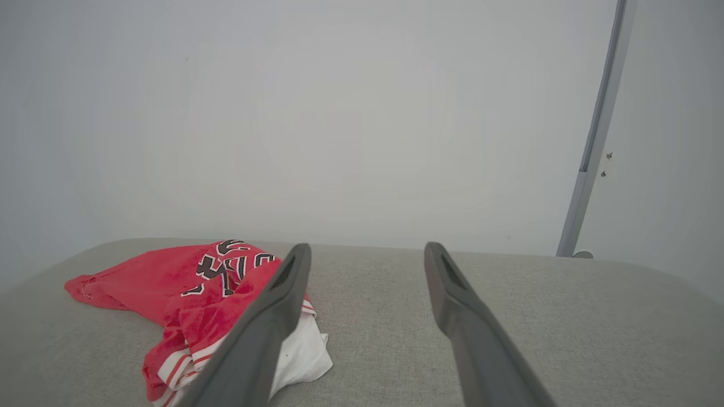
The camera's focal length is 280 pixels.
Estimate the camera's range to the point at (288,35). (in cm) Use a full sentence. The depth of the point at (288,35) is 51.7 centimeters.
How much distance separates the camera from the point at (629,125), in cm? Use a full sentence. The distance from the camera to the point at (629,125) is 53.6 centimeters.
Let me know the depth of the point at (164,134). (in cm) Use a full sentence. Along the camera's viewing axis, the point at (164,134) is 61.3 centimeters out.
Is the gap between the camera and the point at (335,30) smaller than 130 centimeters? Yes.
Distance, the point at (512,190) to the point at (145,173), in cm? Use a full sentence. The vector from the point at (512,190) to the point at (145,173) has a length of 82.3 centimeters.
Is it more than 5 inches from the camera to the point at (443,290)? No.
